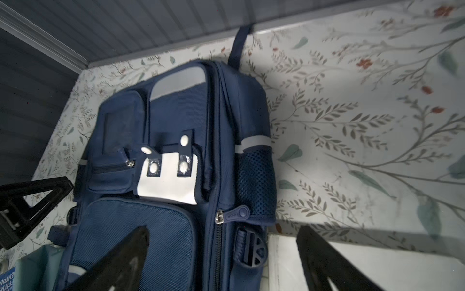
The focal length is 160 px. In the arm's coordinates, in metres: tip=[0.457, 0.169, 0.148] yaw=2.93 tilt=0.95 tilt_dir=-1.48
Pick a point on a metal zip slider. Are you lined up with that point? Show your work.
Metal zip slider: pixel (239, 214)
Spot straight below the gripper: (253, 228)
Gap right in the image: about -0.013 m
Gap up in the image: about 0.012 m
Image right, in the arm's axes = (cos(yaw), sin(yaw)) = (cos(2.93), sin(2.93)) = (-0.978, 0.210)
Image up, in the arm's axes = (-sin(yaw), cos(yaw)) = (-0.210, -0.978)
Move = gap right * image right + gap up * image up = -0.013 * (-0.978, 0.210) + 0.012 * (-0.210, -0.978) = (0.010, -0.014) m
New position = tip + move = (0.457, 0.169) + (0.010, -0.014) = (0.467, 0.155) m
Length of the move = sqrt(0.010^2 + (-0.014)^2) = 0.017 m
Lined up (within 0.02 m)? 0.017 < 0.02, so yes
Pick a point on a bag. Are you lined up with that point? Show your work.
Bag: pixel (175, 171)
Spot straight below the gripper: (253, 228)
Gap right in the image: about -0.103 m
Gap up in the image: about 0.065 m
Image right, in the arm's axes = (cos(yaw), sin(yaw)) = (cos(2.93), sin(2.93)) = (-0.978, 0.210)
Image up, in the arm's axes = (-sin(yaw), cos(yaw)) = (-0.210, -0.978)
Move = gap right * image right + gap up * image up = -0.103 * (-0.978, 0.210) + 0.065 * (-0.210, -0.978) = (0.087, -0.085) m
New position = tip + move = (0.457, 0.169) + (0.087, -0.085) = (0.544, 0.084) m
Length of the move = sqrt(0.087^2 + (-0.085)^2) = 0.122 m
Lined up (within 0.02 m)? 0.122 >= 0.02, so no
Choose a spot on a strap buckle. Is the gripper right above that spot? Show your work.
Strap buckle: pixel (251, 247)
Spot straight below the gripper: (253, 228)
Gap right in the image: about -0.005 m
Gap up in the image: about -0.015 m
Image right, in the arm's axes = (cos(yaw), sin(yaw)) = (cos(2.93), sin(2.93)) = (-0.978, 0.210)
Image up, in the arm's axes = (-sin(yaw), cos(yaw)) = (-0.210, -0.978)
Move = gap right * image right + gap up * image up = -0.005 * (-0.978, 0.210) + (-0.015) * (-0.210, -0.978) = (0.008, 0.014) m
New position = tip + move = (0.457, 0.169) + (0.008, 0.014) = (0.465, 0.183) m
Length of the move = sqrt(0.008^2 + 0.014^2) = 0.016 m
Lined up (within 0.02 m)? 0.016 < 0.02, so yes
